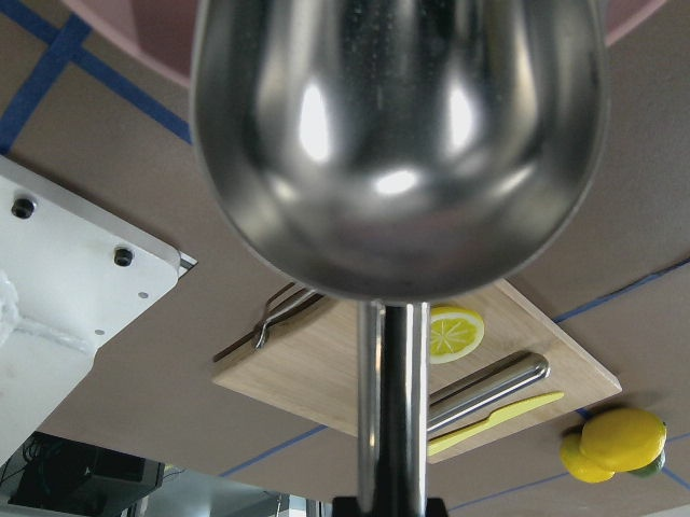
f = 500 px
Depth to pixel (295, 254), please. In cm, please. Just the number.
11.5

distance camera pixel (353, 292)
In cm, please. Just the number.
11.1

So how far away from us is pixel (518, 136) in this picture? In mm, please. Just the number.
114

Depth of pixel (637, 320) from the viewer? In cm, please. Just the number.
43.9

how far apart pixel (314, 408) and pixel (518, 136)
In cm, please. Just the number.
40.9

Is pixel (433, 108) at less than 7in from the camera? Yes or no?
yes

